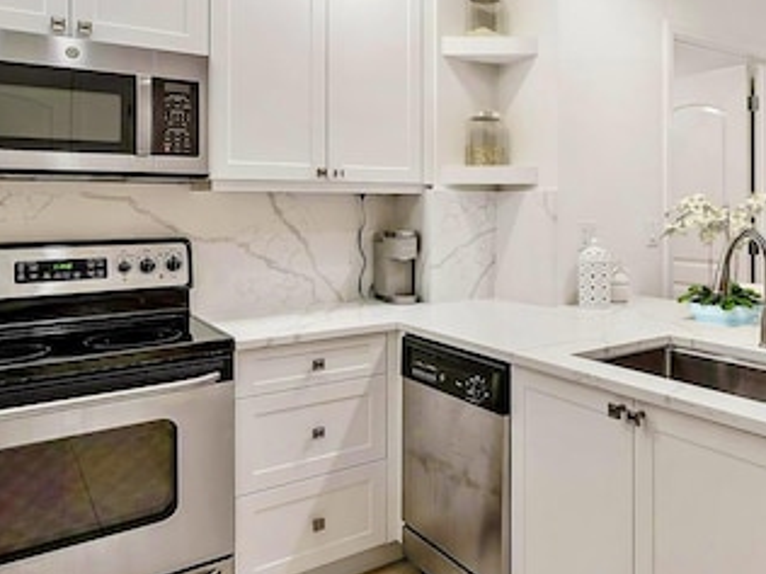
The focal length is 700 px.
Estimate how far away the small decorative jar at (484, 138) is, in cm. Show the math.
Edges: (486, 110), (486, 166)
Actual size ≈ 23.6 cm
Size in pixels = 166 - 110 = 56 px
Depth = focal length · actual size / size in pixels = 700 · 23.6 / 56 = 295.0 cm
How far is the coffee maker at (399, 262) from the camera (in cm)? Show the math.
Edges: (396, 229), (395, 303)
Actual size ≈ 30.3 cm
Size in pixels = √((396 - 395)² + (303 - 229)²) = 74 px
Depth = focal length · actual size / size in pixels = 700 · 30.3 / 74 = 286.6 cm
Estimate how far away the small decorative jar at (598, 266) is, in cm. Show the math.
Edges: (595, 235), (595, 308)
Actual size ≈ 28.1 cm
Size in pixels = 308 - 235 = 73 px
Depth = focal length · actual size / size in pixels = 700 · 28.1 / 73 = 269.5 cm
